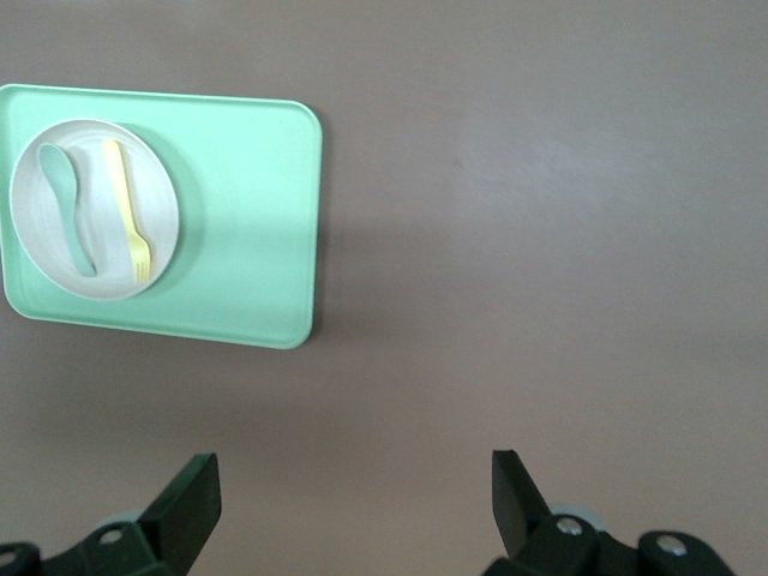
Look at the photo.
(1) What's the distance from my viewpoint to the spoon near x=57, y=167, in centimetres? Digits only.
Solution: 50.2
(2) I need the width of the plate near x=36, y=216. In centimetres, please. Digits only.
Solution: 18.7
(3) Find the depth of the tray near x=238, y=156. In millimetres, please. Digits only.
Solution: 497
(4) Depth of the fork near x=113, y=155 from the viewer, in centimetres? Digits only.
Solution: 50.5
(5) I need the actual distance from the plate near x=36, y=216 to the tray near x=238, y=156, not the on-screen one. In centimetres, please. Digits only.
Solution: 24.6
